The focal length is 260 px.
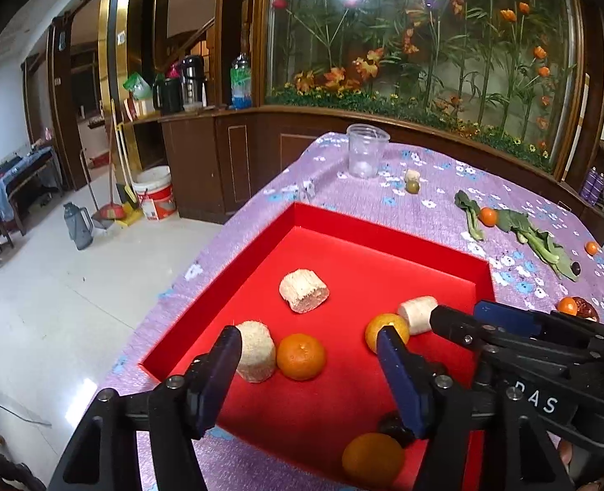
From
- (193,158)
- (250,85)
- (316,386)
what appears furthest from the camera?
(193,158)

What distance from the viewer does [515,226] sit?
1.102 feet

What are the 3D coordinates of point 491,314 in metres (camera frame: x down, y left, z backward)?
(0.047, -0.135, -0.142)

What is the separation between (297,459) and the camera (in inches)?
4.60

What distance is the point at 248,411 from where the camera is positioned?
142 mm

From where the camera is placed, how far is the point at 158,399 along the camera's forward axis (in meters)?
0.06

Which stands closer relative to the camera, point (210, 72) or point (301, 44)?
point (301, 44)

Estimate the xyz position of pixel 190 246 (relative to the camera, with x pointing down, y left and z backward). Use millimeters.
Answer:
(2, 670, -1449)

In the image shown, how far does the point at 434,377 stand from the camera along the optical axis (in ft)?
0.23

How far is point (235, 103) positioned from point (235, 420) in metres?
1.47

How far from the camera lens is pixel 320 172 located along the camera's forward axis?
0.41 m

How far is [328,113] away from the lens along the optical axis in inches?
45.99

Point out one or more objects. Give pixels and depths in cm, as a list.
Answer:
- orange (373, 460): 9.4 cm
- red tray (388, 236): 26.4 cm
- fuzzy chunk (256, 357): 14.6 cm

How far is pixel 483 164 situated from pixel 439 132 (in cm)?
30.2

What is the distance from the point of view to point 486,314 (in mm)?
146

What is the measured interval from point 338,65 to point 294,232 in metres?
1.21

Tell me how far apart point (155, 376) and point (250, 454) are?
84 mm

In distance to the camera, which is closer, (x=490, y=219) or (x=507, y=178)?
(x=490, y=219)
